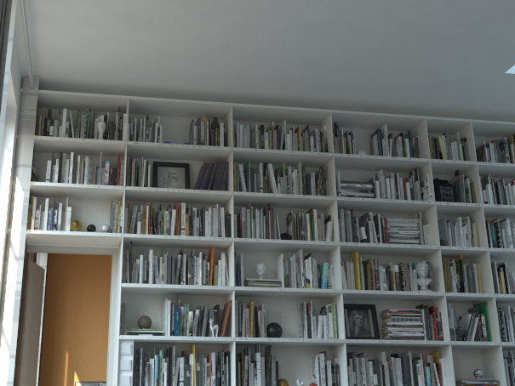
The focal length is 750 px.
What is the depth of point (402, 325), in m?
5.942
